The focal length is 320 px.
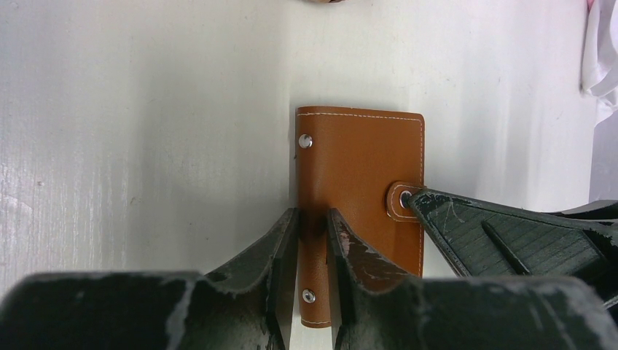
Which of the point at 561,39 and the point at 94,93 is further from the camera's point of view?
the point at 561,39

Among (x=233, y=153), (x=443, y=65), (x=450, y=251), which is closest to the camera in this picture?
(x=233, y=153)

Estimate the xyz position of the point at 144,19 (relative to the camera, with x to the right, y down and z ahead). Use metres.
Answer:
(-0.058, -0.054, 0.108)

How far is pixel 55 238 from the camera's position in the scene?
0.098m

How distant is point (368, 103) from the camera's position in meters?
0.169

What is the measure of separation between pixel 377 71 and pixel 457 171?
100 millimetres

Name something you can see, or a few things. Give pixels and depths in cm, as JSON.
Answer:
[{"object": "card holder", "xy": [361, 167], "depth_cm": 15.2}, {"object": "snap", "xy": [404, 197], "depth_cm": 16.3}]

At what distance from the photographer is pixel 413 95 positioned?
19.0cm

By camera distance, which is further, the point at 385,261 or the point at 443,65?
the point at 443,65

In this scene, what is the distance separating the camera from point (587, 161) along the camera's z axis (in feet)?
1.222

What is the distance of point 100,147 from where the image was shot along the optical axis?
10.3 cm

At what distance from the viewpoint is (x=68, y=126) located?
98mm

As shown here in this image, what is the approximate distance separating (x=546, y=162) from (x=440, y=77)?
0.616ft

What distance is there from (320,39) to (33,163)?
12.0cm

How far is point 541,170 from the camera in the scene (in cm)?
30.2

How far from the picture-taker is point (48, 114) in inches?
3.75

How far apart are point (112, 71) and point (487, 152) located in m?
0.245

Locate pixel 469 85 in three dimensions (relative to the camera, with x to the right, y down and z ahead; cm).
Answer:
(11.1, -6.4, 22.3)
